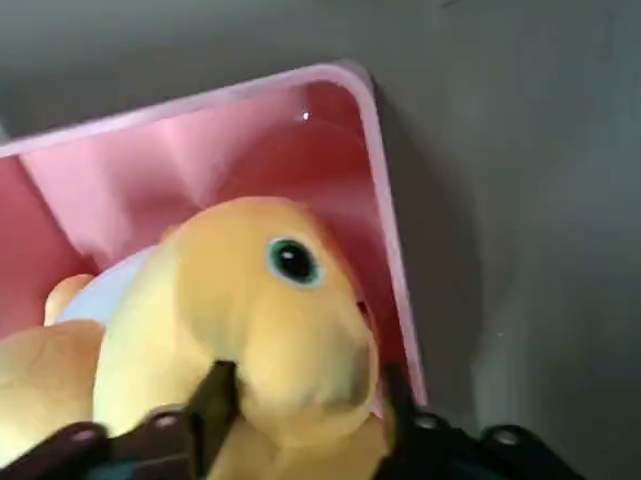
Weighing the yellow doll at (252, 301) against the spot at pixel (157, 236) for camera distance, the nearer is the yellow doll at (252, 301).
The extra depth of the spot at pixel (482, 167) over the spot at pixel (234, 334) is 8.8 centimeters.
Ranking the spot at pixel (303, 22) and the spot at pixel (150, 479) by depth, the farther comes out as the spot at pixel (303, 22).
